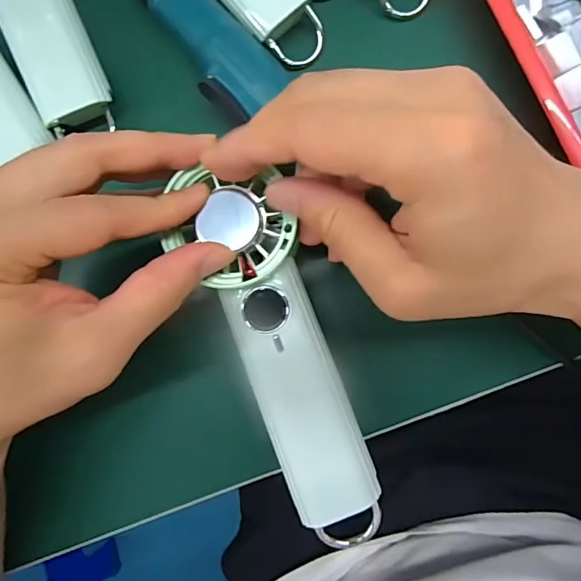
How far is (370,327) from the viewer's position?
0.897ft

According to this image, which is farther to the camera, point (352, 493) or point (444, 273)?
point (352, 493)

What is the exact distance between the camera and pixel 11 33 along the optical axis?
0.24m

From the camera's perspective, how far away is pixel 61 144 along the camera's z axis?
17.4 cm

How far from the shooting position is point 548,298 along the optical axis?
0.533 feet

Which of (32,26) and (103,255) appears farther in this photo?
(103,255)

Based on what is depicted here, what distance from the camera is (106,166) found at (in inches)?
7.14

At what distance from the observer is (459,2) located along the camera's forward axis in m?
0.24

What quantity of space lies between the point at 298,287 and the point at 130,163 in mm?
95

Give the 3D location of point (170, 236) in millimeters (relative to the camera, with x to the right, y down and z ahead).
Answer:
(-54, -26, 207)

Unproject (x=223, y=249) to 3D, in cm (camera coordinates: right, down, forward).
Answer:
(-2.8, -1.9, 19.6)

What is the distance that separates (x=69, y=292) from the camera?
17.1 centimetres

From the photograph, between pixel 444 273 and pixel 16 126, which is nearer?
pixel 444 273

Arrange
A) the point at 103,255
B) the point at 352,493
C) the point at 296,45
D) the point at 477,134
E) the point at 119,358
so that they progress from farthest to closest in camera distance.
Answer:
1. the point at 103,255
2. the point at 296,45
3. the point at 352,493
4. the point at 119,358
5. the point at 477,134

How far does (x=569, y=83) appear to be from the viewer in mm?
231

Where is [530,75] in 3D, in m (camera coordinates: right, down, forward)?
(0.127, -0.114, 0.222)

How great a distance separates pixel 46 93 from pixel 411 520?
0.40 m

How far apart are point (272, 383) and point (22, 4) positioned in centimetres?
24.1

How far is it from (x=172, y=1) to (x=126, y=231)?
0.463 feet

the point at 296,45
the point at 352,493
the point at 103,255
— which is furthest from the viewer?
the point at 103,255

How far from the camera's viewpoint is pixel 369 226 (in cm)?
16.1

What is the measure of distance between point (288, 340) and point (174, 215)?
0.256 ft
